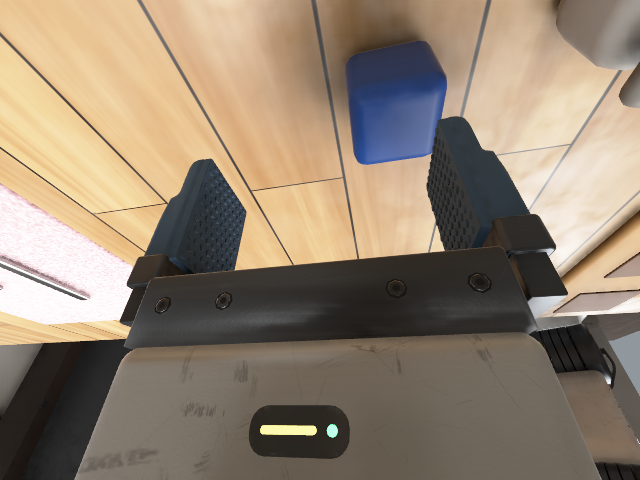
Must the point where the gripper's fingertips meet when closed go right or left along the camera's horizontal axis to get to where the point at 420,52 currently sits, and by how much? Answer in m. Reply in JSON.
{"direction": "right", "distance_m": 0.051}

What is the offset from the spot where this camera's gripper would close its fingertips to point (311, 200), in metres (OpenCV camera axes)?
(-0.011, -0.008, 0.141)

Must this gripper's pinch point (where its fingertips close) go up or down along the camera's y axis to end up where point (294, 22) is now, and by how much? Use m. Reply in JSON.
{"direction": "up", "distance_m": 0.089}

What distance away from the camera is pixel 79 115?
7.75 inches

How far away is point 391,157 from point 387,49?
58 mm

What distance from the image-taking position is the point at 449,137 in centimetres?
9.7

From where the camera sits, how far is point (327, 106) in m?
0.190

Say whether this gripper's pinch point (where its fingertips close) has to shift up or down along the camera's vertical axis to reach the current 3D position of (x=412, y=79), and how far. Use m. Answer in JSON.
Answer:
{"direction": "up", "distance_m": 0.046}

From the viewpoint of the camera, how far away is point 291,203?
27.3 cm

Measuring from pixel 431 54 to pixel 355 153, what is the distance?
0.062 meters

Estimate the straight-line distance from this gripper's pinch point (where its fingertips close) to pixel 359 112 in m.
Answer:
0.042

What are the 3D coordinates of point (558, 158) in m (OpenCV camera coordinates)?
(0.197, -0.067, 0.225)

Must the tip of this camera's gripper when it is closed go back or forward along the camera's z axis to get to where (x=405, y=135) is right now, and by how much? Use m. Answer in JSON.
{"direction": "forward", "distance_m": 0.024}

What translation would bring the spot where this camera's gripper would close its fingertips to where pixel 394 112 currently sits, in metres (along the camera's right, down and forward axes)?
(0.036, -0.035, 0.013)

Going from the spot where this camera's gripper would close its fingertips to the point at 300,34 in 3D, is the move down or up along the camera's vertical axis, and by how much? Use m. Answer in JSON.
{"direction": "up", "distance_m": 0.086}

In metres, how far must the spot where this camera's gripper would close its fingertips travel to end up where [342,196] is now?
0.138

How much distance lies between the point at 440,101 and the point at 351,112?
45 mm

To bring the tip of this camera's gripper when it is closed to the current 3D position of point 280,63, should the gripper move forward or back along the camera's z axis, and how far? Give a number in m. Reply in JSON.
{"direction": "forward", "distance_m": 0.040}

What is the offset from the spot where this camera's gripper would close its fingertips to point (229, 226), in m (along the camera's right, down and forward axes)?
(-0.045, 0.025, 0.001)

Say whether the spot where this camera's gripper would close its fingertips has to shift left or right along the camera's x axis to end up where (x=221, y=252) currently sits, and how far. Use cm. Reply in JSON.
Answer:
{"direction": "left", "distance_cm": 4.6}
